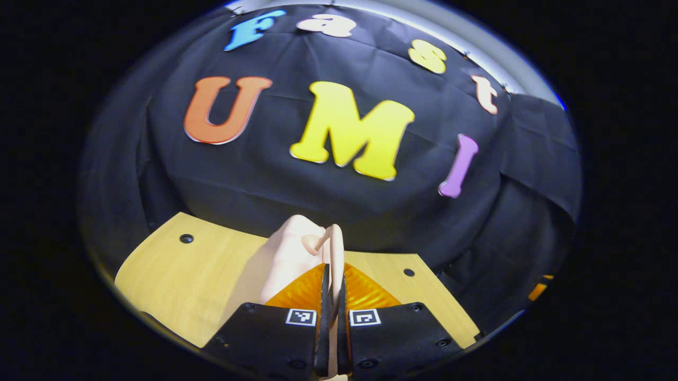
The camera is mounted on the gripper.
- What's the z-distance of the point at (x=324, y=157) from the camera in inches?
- 18.2 in
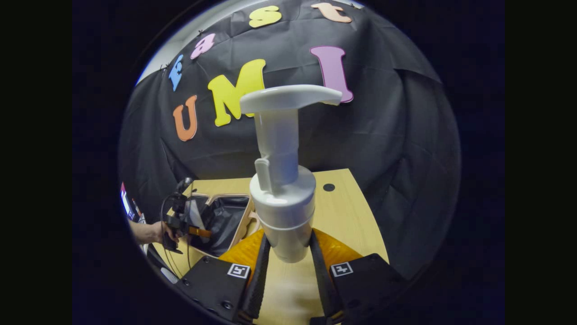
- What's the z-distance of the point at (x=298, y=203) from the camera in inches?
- 3.1 in
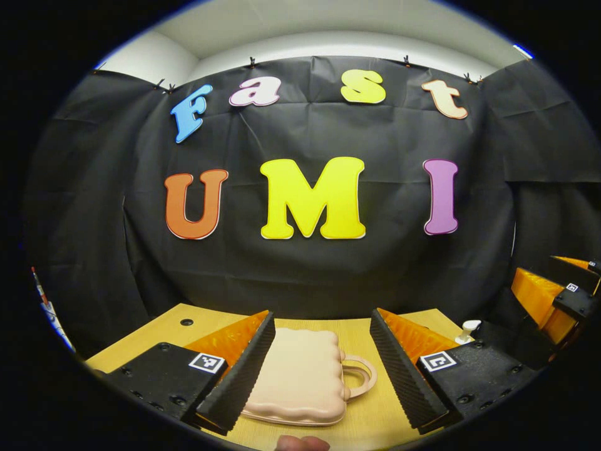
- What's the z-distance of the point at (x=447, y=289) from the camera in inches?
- 21.6 in
